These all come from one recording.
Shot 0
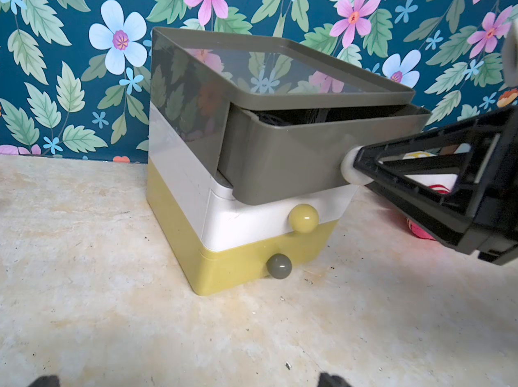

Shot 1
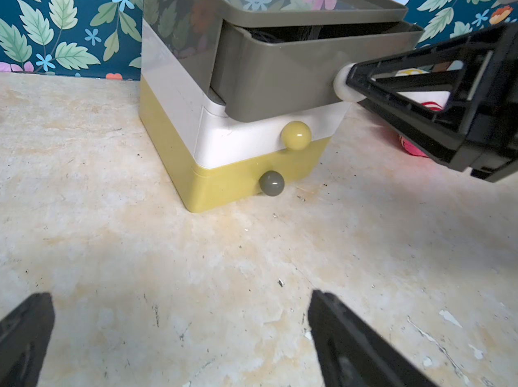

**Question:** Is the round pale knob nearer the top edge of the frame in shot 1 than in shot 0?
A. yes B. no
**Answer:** A. yes

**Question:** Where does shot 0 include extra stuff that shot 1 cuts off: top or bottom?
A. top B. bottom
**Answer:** A. top

